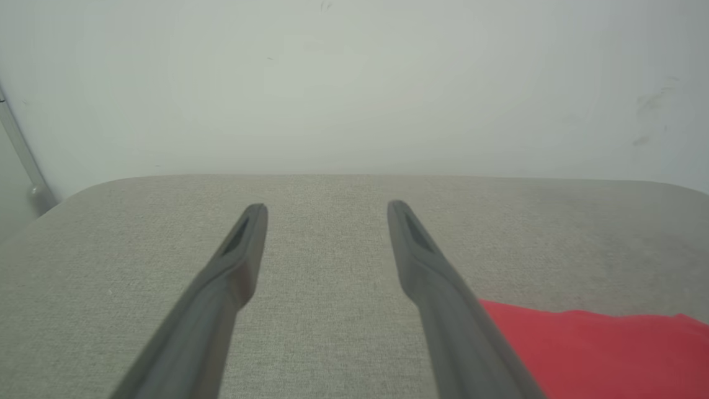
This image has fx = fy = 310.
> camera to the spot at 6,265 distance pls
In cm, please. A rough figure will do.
The spot at 6,265 sits about 30 centimetres away.
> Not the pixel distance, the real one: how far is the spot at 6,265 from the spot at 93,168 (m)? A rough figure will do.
It comes to 0.46 metres.
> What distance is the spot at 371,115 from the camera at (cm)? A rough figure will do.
The spot at 371,115 sits about 64 centimetres away.
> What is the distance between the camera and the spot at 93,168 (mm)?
Approximately 665 millimetres.
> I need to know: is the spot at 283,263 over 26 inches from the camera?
no
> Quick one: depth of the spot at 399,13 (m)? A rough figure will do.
Somewhere near 0.55 metres.
